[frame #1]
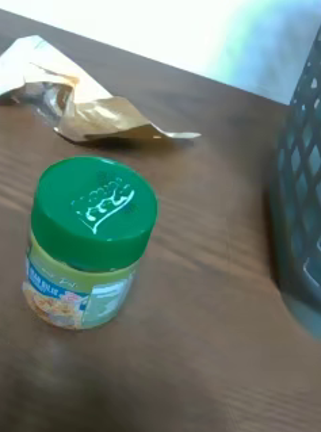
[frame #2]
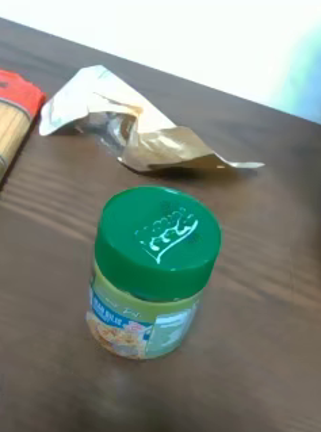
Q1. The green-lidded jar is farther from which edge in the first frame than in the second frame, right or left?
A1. right

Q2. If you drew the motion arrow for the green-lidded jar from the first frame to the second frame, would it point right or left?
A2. right

